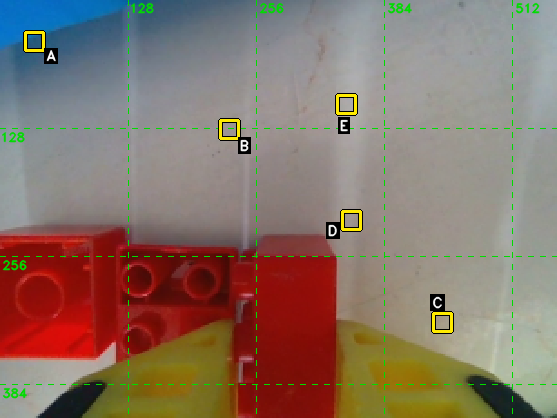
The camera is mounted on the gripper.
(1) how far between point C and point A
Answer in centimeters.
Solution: distance from point C to point A is roughly 15.2cm
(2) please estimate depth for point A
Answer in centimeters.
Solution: The camera is separated from point A by 10.9cm.
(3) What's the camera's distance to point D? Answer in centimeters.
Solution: The z-distance from the camera to point D is 11.4cm.
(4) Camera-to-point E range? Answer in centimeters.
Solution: From where the picture was taken, point E is about 11.0cm away.
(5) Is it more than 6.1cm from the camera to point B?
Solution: yes
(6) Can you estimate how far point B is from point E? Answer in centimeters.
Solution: The distance of point E from point B is about 3.6cm.
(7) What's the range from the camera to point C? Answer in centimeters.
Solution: Along the camera's viewing axis, point C is 11.6cm out.
